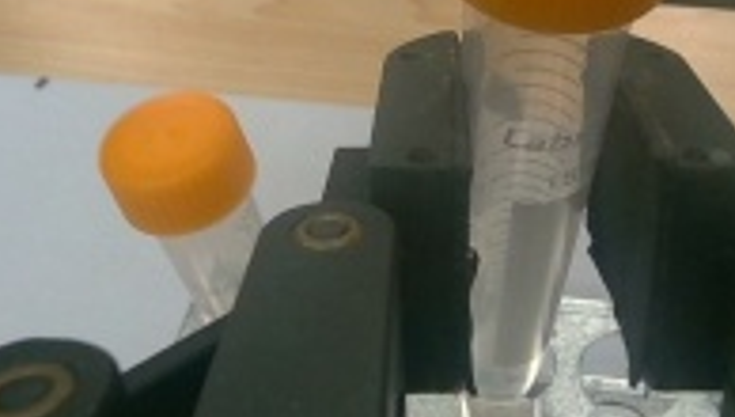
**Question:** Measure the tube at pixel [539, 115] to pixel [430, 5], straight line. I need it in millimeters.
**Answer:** 306 mm

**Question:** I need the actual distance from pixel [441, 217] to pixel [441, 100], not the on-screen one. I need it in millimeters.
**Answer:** 14 mm

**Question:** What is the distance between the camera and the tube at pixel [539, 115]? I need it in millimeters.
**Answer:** 76 mm

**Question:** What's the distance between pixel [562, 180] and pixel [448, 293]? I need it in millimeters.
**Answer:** 17 mm

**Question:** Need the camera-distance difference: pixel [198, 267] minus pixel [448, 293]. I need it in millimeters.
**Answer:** 58 mm

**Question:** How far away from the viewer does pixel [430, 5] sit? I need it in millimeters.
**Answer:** 370 mm

